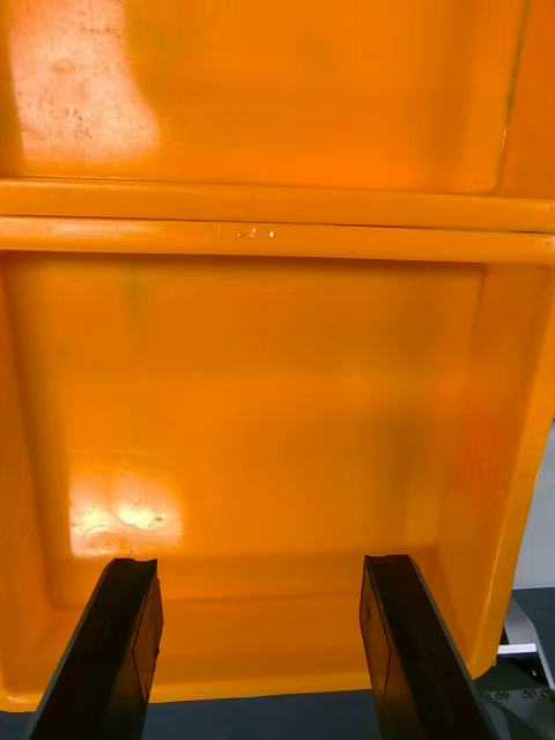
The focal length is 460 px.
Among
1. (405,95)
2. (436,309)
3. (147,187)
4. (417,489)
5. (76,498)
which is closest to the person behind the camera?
(147,187)

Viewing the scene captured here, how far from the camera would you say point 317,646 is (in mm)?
324

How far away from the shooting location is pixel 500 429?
0.916 ft

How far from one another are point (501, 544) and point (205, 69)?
0.330m

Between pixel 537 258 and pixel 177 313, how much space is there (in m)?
0.202

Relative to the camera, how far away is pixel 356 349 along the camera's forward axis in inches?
11.88

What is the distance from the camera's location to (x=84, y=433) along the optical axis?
0.997 ft

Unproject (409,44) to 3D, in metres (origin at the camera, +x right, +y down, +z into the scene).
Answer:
(0.080, -0.176, 0.251)

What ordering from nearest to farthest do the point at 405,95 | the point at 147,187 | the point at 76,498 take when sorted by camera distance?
1. the point at 147,187
2. the point at 405,95
3. the point at 76,498

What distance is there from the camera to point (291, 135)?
10.24 inches

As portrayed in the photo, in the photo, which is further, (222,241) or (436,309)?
(436,309)

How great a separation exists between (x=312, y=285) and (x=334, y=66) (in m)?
0.122

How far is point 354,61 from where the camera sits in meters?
0.251

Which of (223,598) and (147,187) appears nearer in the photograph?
(147,187)

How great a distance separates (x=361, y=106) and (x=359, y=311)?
120mm

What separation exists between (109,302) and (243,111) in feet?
0.446

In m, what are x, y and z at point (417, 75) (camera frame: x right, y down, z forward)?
(0.086, -0.161, 0.256)

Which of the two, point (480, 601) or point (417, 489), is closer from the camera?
point (480, 601)

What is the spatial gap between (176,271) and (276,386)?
99mm

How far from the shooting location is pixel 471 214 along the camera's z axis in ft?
0.718

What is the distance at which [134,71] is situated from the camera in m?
0.244

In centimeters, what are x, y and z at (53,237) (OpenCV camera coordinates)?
(-9.8, -5.6, 20.8)

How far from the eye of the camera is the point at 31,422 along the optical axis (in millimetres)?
299
